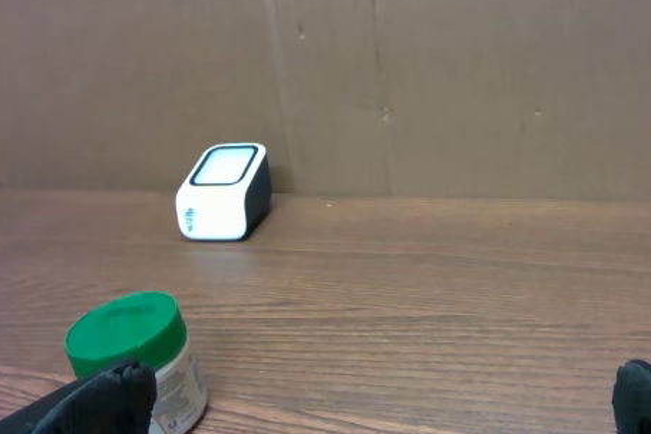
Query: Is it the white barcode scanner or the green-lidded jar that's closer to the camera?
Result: The green-lidded jar
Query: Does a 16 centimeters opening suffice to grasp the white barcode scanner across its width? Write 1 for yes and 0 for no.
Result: 1
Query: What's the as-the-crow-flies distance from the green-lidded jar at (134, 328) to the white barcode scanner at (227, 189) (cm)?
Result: About 29 centimeters
